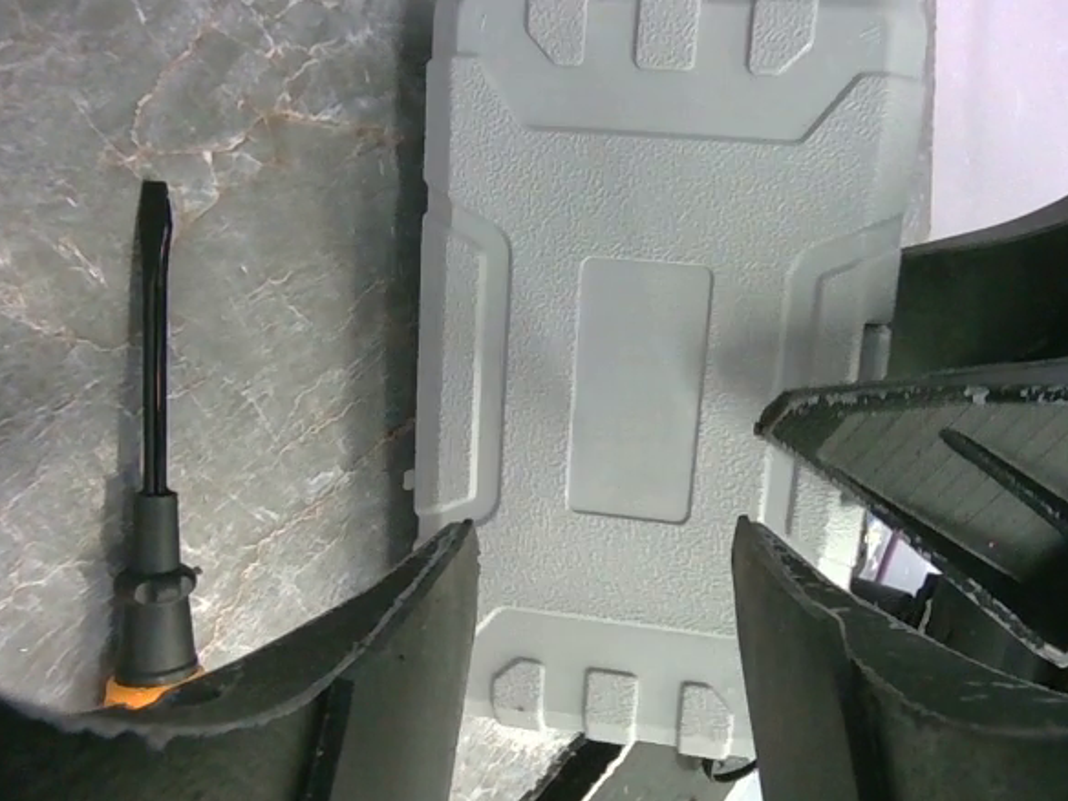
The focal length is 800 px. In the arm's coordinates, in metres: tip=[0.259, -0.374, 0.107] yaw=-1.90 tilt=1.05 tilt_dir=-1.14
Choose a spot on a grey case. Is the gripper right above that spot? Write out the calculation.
Grey case: at (670, 138)
Spot straight below the gripper: (314, 457)
Gap right in the picture ~ 0.050 m
Gap up in the picture ~ 0.077 m
Picture right, in the arm's axes = (cos(yaw), sin(yaw)) = (cos(-1.90), sin(-1.90)) = (-0.323, -0.946)
Picture up, in the arm's axes = (-sin(yaw), cos(yaw)) = (0.946, -0.323)
Move = gap right * picture right + gap up * picture up = 0.050 * (-0.323, -0.946) + 0.077 * (0.946, -0.323) = (0.057, -0.072) m
New position = tip + move = (0.259, -0.374) + (0.057, -0.072) = (0.316, -0.446) m
Distance to move = sqrt(0.057**2 + (-0.072)**2) = 0.092 m
Lined up (within 0.02 m)? 0.092 >= 0.02, so no
